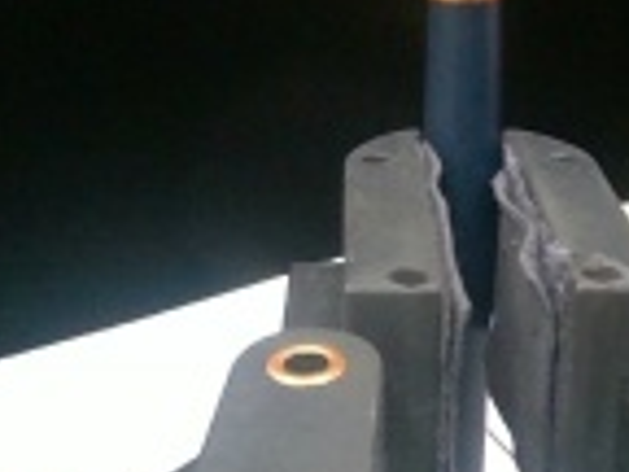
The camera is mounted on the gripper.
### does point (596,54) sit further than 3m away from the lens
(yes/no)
no

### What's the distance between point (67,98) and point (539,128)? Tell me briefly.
From point (67,98) to point (539,128) it is 0.67m.

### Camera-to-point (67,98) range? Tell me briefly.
The distance between the lens and point (67,98) is 1.08m.

